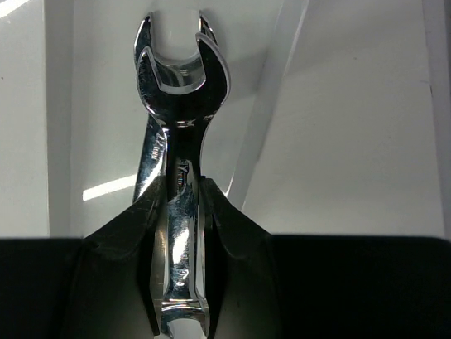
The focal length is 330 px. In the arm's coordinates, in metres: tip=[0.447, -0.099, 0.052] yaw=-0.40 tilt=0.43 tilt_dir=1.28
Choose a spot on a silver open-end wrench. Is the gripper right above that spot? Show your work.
Silver open-end wrench: at (179, 111)
Going straight down, the gripper lands at: (183, 184)
Error right in the image ≈ -0.001 m
Error up in the image ≈ 0.035 m
Image right, in the arm's axes = (cos(yaw), sin(yaw)) = (cos(-0.40), sin(-0.40)) = (0.921, -0.389)
Image up, in the arm's axes = (-sin(yaw), cos(yaw)) = (0.389, 0.921)
Move = error right · image right + error up · image up = -0.001 · (0.921, -0.389) + 0.035 · (0.389, 0.921) = (0.013, 0.033) m
Target = tip + move = (0.447, -0.099) + (0.013, 0.033) = (0.460, -0.066) m
Length of the move = √(0.013² + 0.033²) = 0.035 m
Lined up (within 0.02 m)? 0.035 ≥ 0.02, so no
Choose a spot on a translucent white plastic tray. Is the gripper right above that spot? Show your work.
Translucent white plastic tray: at (103, 90)
Going straight down, the gripper lands at: (183, 184)
Error right in the image ≈ -0.044 m
Error up in the image ≈ 0.032 m
Image right, in the arm's axes = (cos(yaw), sin(yaw)) = (cos(-0.40), sin(-0.40)) = (0.921, -0.389)
Image up, in the arm's axes = (-sin(yaw), cos(yaw)) = (0.389, 0.921)
Move = error right · image right + error up · image up = -0.044 · (0.921, -0.389) + 0.032 · (0.389, 0.921) = (-0.028, 0.047) m
Target = tip + move = (0.447, -0.099) + (-0.028, 0.047) = (0.419, -0.052) m
Length of the move = √((-0.028)² + 0.047²) = 0.055 m
Lined up (within 0.02 m)? 0.055 ≥ 0.02, so no
